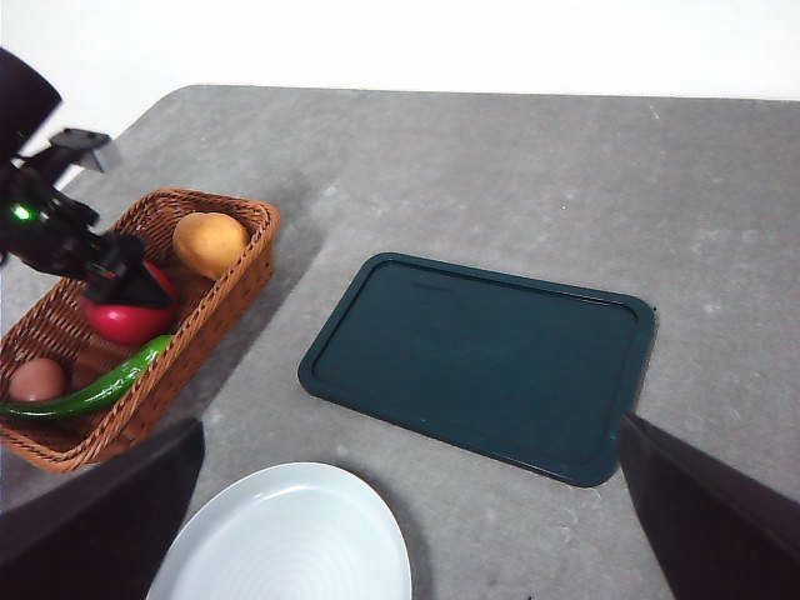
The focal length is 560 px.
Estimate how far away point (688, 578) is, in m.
0.10
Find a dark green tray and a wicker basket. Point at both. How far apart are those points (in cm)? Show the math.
Dark green tray: pixel (515, 369), depth ~ 44.5 cm
Wicker basket: pixel (54, 331), depth ~ 55.9 cm
Difference across the image ~ 43.5 cm
Depth difference = 55.9 - 44.5 = 11.4 cm
Distance = sqrt(difference across the image**2 + depth difference**2) = sqrt(43.5**2 + 11.4**2) = 45.0 cm
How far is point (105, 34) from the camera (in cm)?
94.2
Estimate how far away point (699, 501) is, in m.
0.09
